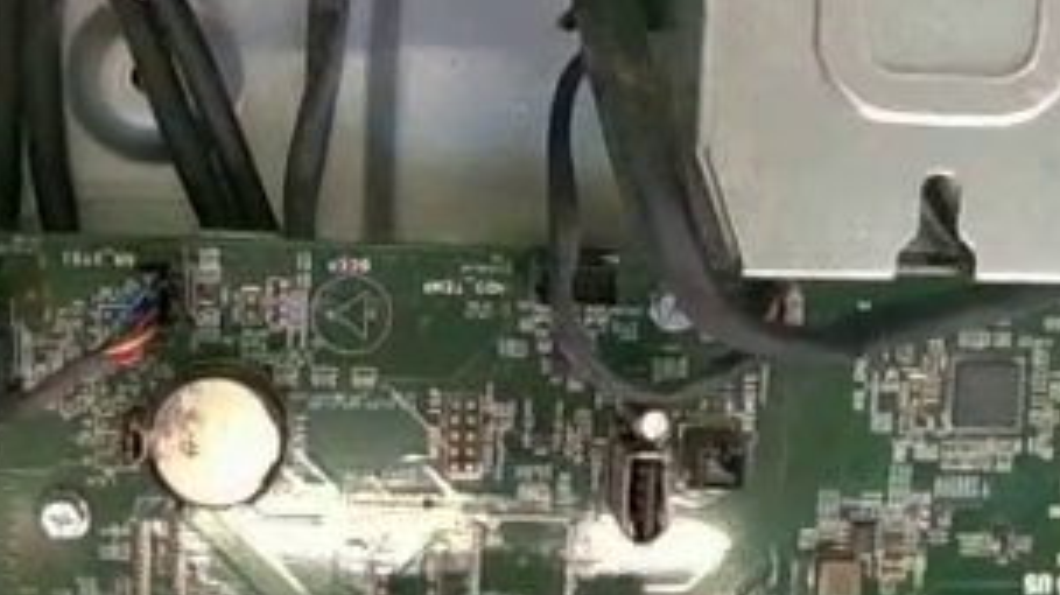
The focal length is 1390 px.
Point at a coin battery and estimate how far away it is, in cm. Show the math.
Location: (208, 432)
Edge pixels: (145, 442), (285, 442)
Apparent size = 285 - 145 = 140 px
Actual size ≈ 2.1 cm
Distance = focal length · actual size / apparent size = 1390 · 2.1 / 140 = 20.9 cm
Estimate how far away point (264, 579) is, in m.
0.221
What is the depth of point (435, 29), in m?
0.229
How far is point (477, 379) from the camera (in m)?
0.220
